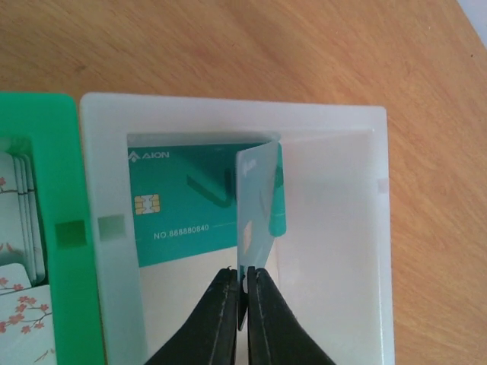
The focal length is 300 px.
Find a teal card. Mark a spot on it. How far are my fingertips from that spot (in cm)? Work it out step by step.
Where the fingertips would meet: pixel (243, 285), depth ≈ 9.5 cm
Teal card: pixel (183, 185), depth ≈ 14.2 cm
Ahead = object depth - fingertip depth = 14.2 - 9.5 = 4.7 cm
Right of the fingertips ≈ -2.8 cm
Down from the fingertips ≈ -3.1 cm
Distance = √(ahead² + right² + down²) = √(4.7² + (-2.8)² + (-3.1)²) = 6.3 cm
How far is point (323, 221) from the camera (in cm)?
15.9
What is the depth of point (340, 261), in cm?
15.2
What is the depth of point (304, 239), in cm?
17.4
